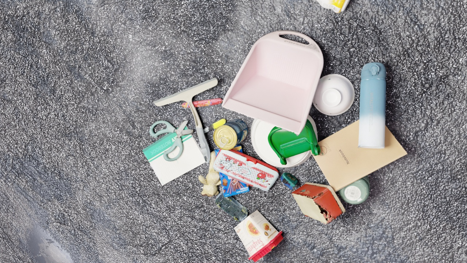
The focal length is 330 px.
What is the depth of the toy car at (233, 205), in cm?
112.5
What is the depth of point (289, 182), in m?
1.012
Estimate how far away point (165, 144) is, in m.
1.163
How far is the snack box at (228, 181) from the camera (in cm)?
107.9
